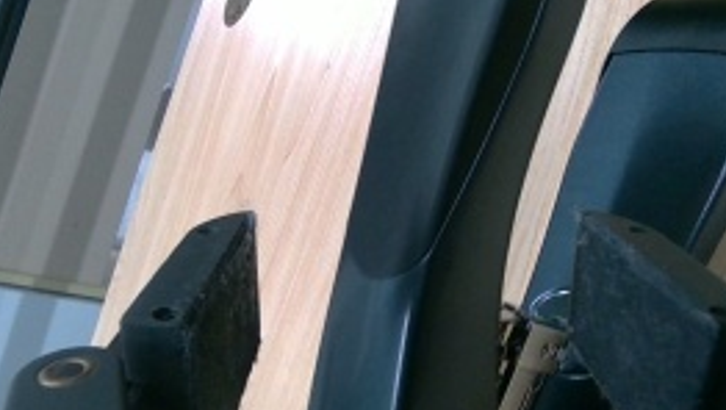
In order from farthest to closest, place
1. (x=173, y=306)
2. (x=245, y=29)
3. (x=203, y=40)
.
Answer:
(x=203, y=40) > (x=245, y=29) > (x=173, y=306)

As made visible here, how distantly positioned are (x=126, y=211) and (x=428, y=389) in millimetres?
1554

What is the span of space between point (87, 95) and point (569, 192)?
1.396m

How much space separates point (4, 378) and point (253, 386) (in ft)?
4.053

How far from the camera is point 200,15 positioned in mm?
536

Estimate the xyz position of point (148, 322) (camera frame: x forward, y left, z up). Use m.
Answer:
(0.069, 0.025, -0.014)

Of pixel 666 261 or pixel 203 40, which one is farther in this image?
pixel 203 40

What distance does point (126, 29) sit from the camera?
1404mm

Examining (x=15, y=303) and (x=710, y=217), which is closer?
(x=710, y=217)

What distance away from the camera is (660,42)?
176 millimetres

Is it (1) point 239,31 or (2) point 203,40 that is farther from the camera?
(2) point 203,40

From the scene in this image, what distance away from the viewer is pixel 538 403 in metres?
0.158

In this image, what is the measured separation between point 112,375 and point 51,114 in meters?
1.443

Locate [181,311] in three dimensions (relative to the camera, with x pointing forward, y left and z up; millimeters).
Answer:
(71, 22, -13)

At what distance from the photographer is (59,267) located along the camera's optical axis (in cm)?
136.5

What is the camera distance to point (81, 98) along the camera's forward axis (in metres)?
1.363

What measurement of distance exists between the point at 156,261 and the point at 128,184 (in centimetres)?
107.7

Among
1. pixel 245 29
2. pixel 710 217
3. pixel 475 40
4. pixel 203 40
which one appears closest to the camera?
pixel 475 40

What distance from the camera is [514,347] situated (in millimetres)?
146

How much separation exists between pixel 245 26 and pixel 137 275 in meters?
0.218

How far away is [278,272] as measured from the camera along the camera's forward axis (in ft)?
1.079

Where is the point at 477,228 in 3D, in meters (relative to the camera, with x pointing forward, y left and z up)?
(0.116, -0.022, -0.005)

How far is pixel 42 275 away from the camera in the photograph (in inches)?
52.89
